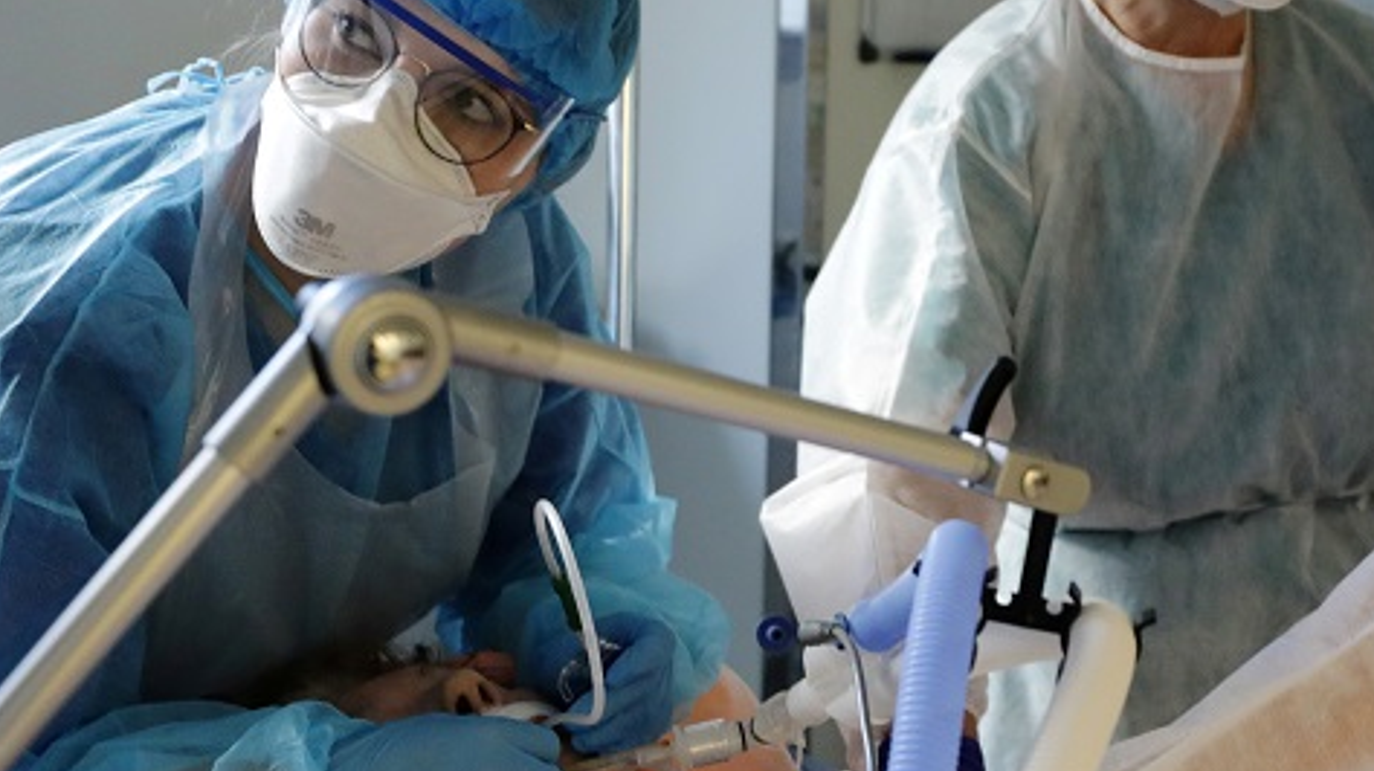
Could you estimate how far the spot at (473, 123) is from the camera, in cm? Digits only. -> 158.5
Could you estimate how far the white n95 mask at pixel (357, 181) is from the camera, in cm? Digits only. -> 153.5
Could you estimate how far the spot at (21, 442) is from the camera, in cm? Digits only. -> 146.2
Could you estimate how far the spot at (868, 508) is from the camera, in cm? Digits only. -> 183.5
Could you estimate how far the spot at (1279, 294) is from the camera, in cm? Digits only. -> 195.9
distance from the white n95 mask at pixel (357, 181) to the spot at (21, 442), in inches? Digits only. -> 8.6
